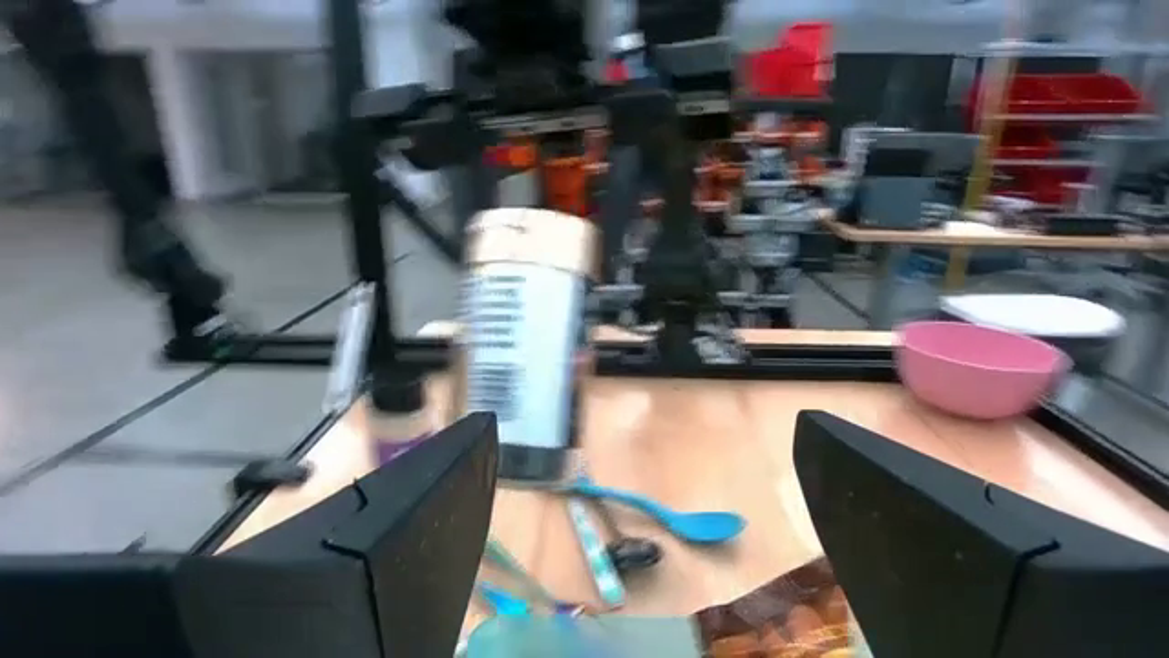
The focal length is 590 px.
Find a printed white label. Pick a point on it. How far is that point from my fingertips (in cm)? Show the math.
Where the fingertips would meet: pixel (644, 432), depth ≈ 10.9 cm
Printed white label: pixel (521, 298), depth ≈ 21.7 cm
Forward = object depth − fingertip depth = 21.7 − 10.9 = 10.8 cm
Right of the fingertips ≈ -3.5 cm
Down from the fingertips ≈ -3.1 cm
Distance = √(forward² + right² + down²) = √(10.8² + (-3.5)² + (-3.1)²) = 11.8 cm
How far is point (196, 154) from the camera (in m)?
5.24
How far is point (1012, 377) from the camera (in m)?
0.56
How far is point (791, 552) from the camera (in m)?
0.42
